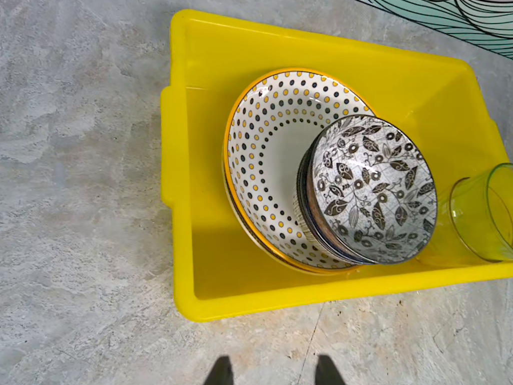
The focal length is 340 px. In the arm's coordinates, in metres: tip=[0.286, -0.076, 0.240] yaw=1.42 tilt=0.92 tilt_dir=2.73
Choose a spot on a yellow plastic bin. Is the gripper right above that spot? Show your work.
Yellow plastic bin: at (422, 90)
Going straight down, the gripper lands at: (182, 347)
Offset right in the picture ≈ 0.275 m
Offset up in the picture ≈ 0.283 m
Picture right, in the arm's axes = (cos(yaw), sin(yaw)) = (cos(1.42), sin(1.42)) = (0.150, 0.989)
Picture up, in the arm's axes = (-sin(yaw), cos(yaw)) = (-0.989, 0.150)
Move = offset right × picture right + offset up × picture up = 0.275 × (0.150, 0.989) + 0.283 × (-0.989, 0.150) = (-0.239, 0.314) m
New position = tip + move = (0.286, -0.076) + (-0.239, 0.314) = (0.047, 0.238) m
Distance to move = √((-0.239)² + 0.314²) = 0.395 m
Lined up (within 0.02 m)? 0.395 ≥ 0.02, so no
